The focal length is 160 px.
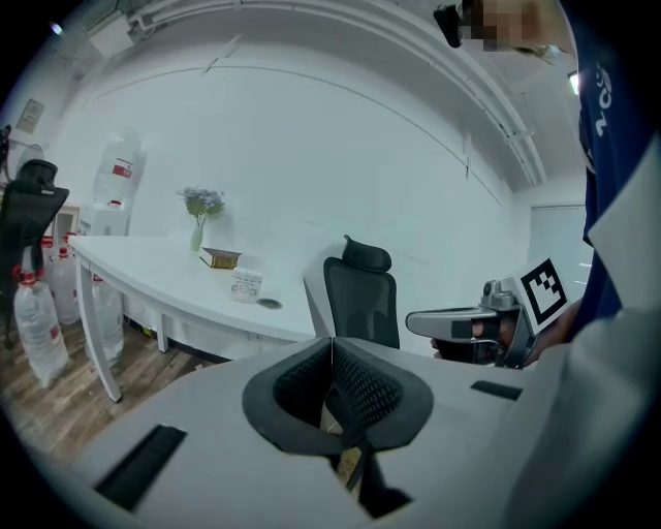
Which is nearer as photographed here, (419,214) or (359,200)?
(359,200)

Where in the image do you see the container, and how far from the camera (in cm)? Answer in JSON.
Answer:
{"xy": [246, 286], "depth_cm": 34.7}

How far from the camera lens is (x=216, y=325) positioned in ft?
0.92

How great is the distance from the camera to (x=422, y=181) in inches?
41.55

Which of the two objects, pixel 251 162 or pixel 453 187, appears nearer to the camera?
pixel 251 162

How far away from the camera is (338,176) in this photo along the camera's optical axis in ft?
2.97

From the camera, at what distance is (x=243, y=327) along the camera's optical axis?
279 mm

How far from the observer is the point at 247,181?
78.4 cm

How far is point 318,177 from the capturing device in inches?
34.59

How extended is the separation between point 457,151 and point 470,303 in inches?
63.96

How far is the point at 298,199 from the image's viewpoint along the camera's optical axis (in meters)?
0.87

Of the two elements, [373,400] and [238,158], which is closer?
[373,400]

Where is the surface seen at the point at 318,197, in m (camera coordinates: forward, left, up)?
(0.893, 0.084, 0.394)

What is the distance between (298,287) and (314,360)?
1.975 feet

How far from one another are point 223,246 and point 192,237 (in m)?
0.18

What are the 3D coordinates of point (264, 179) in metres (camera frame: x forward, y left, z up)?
(0.807, 0.396, 0.493)

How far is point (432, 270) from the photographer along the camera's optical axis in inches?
45.57

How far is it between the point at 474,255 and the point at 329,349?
6.296 feet
